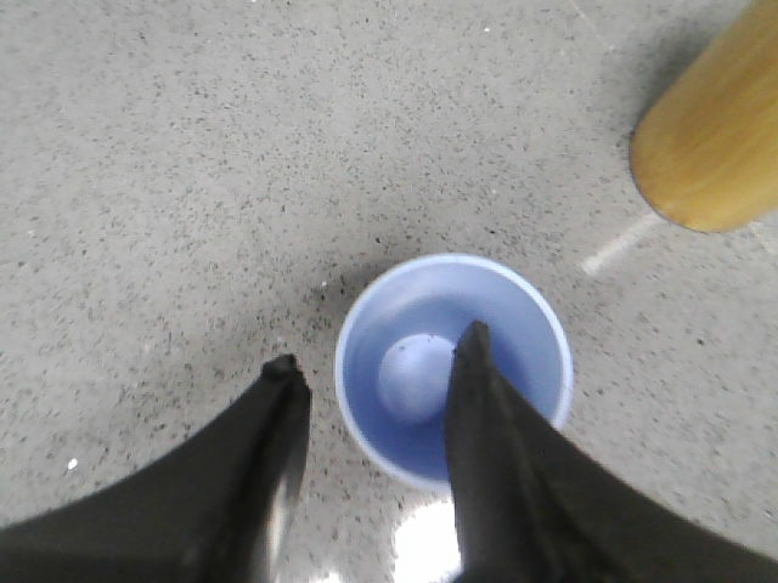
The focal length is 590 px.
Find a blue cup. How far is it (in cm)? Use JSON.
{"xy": [406, 422], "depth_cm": 28.5}
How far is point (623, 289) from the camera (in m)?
0.311
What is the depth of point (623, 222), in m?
0.320
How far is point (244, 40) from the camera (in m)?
0.342
